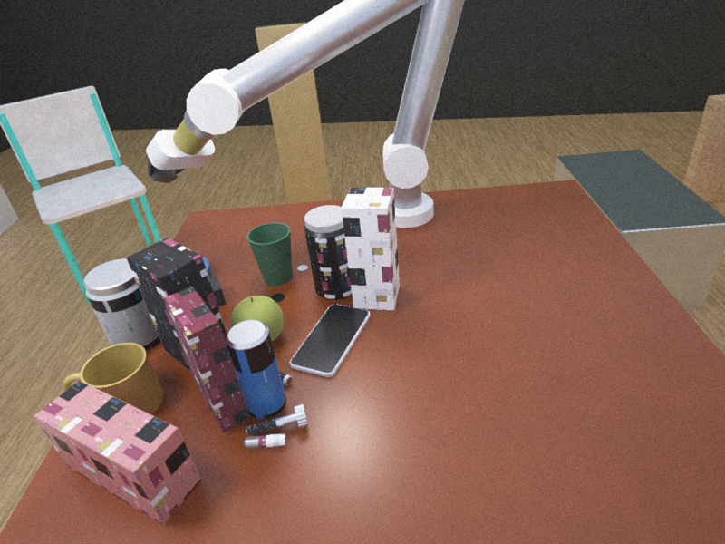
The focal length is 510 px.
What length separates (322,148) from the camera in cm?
264.5

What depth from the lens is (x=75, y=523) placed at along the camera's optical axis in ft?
1.90

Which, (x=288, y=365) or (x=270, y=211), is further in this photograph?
(x=270, y=211)

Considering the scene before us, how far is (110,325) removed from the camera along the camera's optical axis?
76.8cm

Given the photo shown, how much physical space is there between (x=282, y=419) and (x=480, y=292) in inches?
15.77

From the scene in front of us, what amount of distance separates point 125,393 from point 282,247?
1.130 ft

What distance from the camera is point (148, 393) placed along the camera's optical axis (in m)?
0.69

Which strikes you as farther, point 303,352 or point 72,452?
point 303,352

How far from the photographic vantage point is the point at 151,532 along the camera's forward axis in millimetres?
561

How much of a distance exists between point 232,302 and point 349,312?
220 millimetres

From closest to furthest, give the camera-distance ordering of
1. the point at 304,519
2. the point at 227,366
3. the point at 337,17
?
1. the point at 304,519
2. the point at 227,366
3. the point at 337,17

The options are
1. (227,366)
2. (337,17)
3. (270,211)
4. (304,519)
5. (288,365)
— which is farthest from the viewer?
(270,211)

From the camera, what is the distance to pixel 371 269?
0.80 metres

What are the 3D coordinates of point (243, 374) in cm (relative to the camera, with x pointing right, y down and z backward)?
(-14.7, 12.7, -62.8)

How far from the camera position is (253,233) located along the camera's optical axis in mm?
916

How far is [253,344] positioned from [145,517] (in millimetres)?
226

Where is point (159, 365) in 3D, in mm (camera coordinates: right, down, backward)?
(-312, 145, -783)

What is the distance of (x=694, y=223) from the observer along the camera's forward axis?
5.866ft

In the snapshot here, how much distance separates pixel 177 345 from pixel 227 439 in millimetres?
172

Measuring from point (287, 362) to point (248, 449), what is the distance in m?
0.15

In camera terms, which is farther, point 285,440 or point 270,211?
point 270,211

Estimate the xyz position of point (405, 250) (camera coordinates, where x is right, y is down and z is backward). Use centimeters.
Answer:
(8.4, -4.2, -99.2)

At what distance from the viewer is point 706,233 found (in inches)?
70.54
